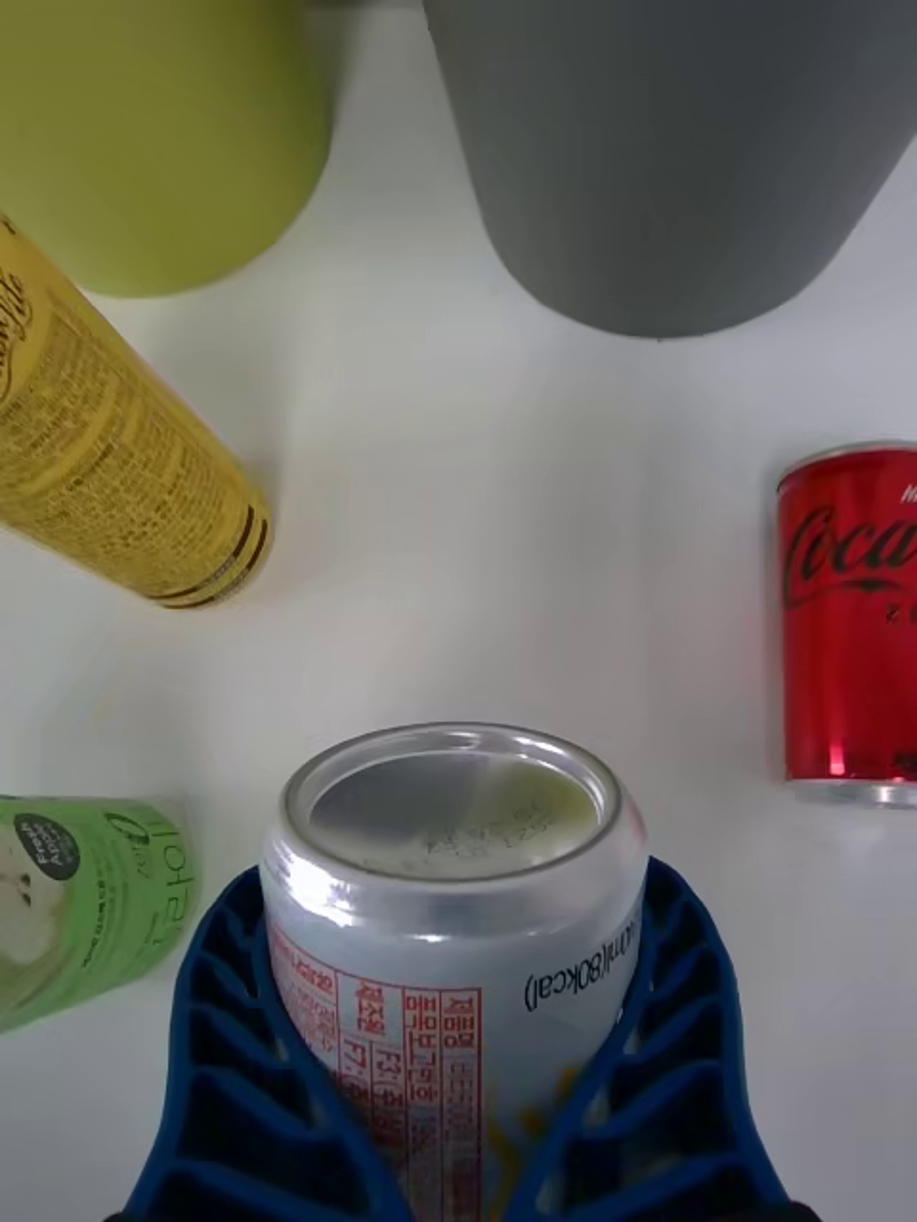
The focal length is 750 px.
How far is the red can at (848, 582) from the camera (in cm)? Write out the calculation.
Actual span ~ 10.9 cm
Opposite edges: (848, 447), (848, 799)
Span in the image = 799 - 447 = 352 px
Distance from the camera = focal length * actual span / span in the image = 750 * 10.9 / 352 = 23.2 cm
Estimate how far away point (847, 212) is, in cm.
26.0
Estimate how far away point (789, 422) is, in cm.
28.7
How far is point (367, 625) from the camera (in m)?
0.29
